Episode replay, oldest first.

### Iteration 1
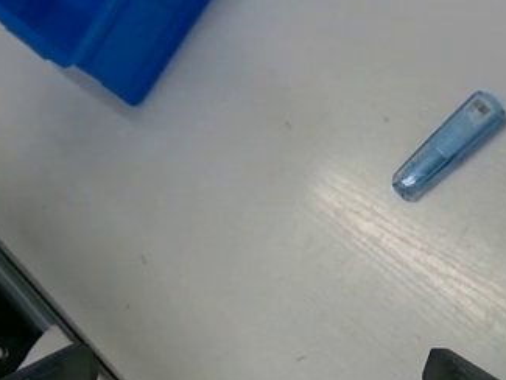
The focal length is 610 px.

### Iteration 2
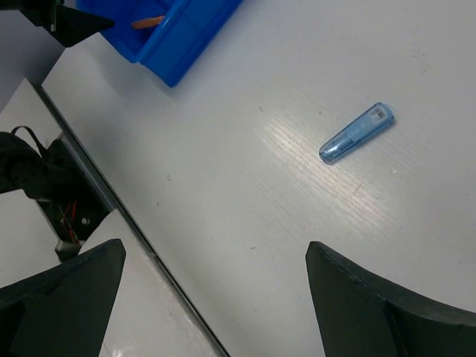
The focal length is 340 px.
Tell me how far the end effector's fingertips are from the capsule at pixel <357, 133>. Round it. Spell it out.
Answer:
twenty-eight centimetres
